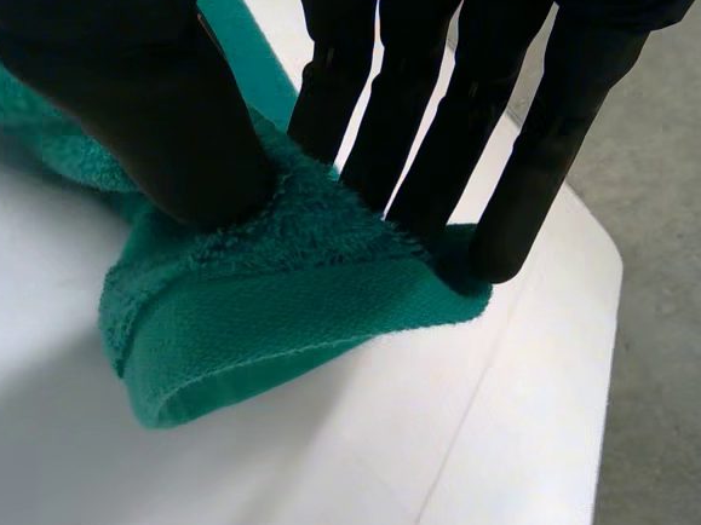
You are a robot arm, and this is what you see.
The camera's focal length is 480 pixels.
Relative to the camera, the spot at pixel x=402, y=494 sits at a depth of 25.5 centimetres.
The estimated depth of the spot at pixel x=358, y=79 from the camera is 13.5 centimetres.
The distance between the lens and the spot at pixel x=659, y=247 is 63.8 centimetres.
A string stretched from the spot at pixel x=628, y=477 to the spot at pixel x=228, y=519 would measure 89.1 centimetres.
